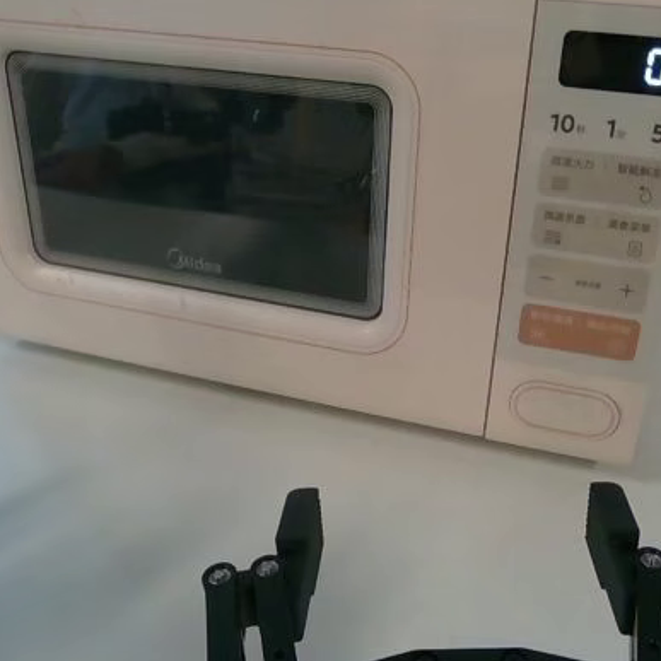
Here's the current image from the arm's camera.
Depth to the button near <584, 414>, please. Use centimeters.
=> 35.7 centimeters
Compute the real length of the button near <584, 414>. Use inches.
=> 2.2 inches
